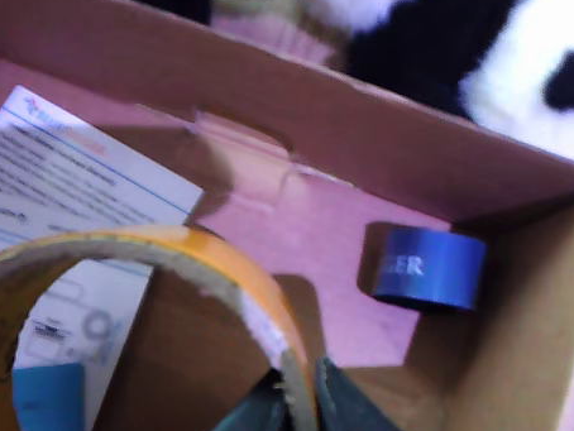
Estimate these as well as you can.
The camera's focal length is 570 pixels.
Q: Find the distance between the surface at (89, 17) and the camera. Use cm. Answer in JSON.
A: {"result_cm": 15.8}
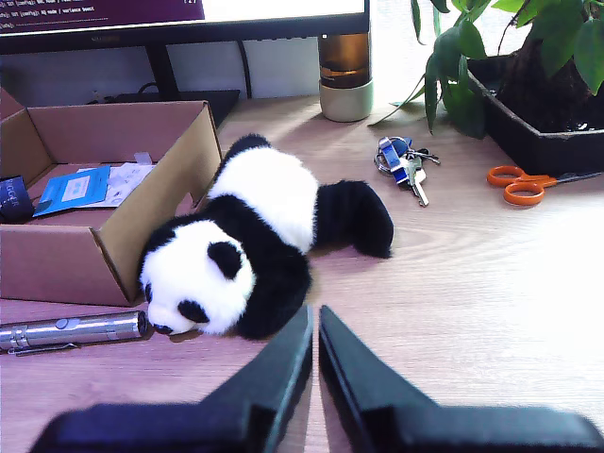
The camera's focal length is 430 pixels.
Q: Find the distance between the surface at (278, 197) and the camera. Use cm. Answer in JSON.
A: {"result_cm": 29.1}
